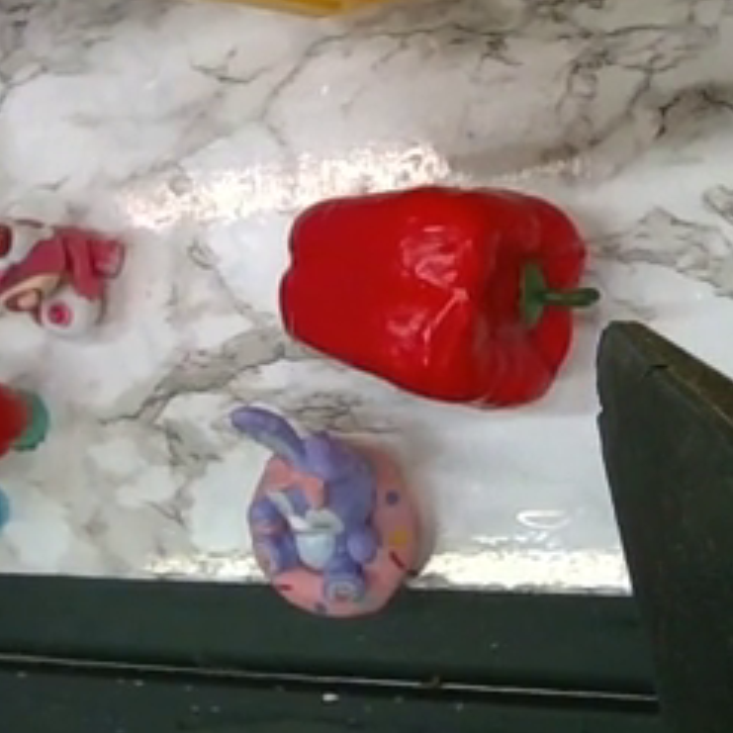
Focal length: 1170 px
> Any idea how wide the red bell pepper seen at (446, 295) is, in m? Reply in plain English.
Looks like 0.061 m.
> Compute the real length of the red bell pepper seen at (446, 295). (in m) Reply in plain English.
Maybe 0.095 m.
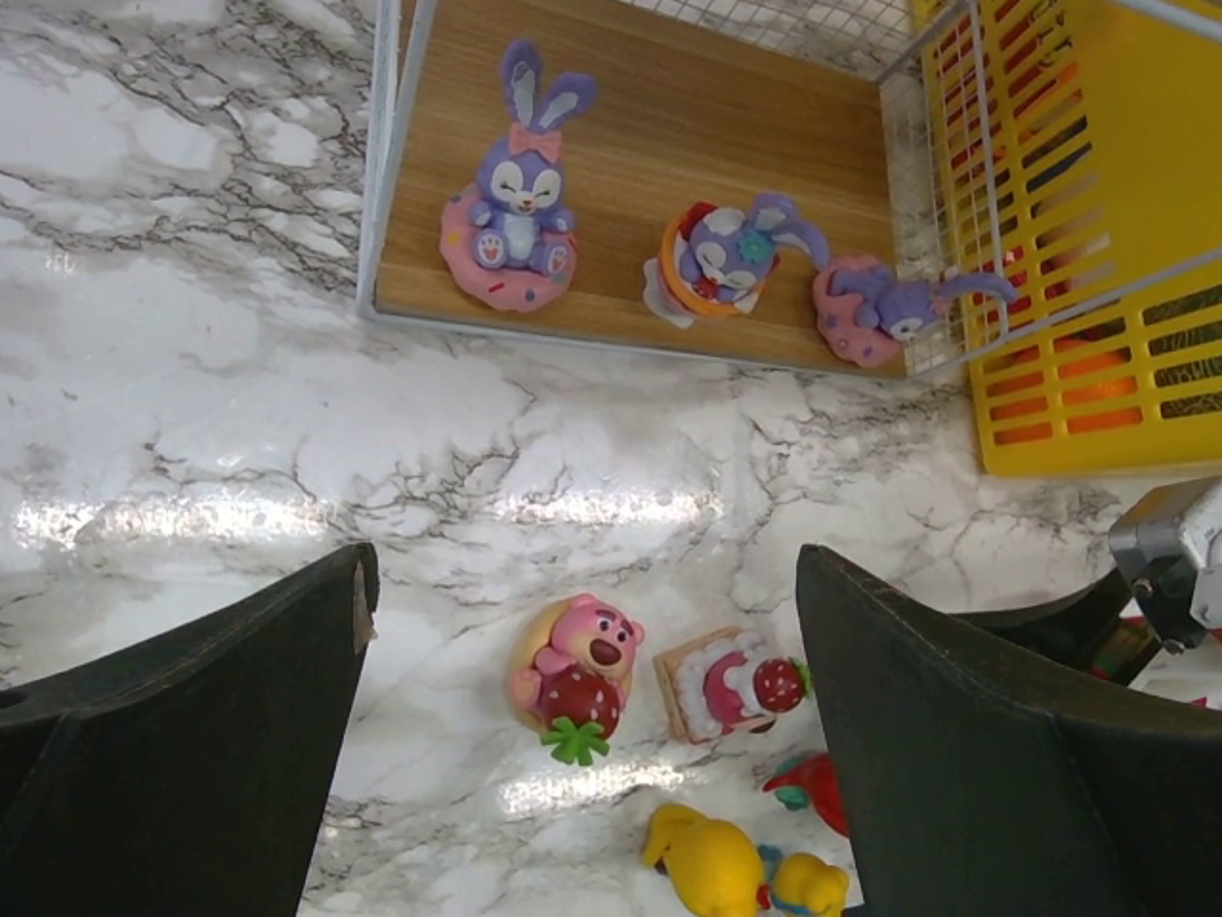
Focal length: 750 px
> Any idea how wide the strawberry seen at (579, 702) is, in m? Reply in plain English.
Looks like 0.031 m.
